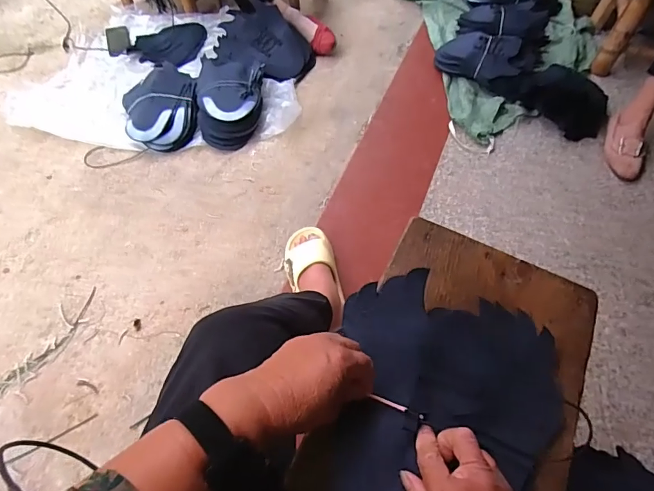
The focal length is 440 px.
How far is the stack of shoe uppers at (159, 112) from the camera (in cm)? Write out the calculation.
Edge pixels: (165, 62), (165, 152)
Real size ≈ 25.5 cm
Apparent size = 152 - 62 = 90 px
Distance from the camera = focal length * real size / apparent size = 440 * 25.5 / 90 = 124.7 cm
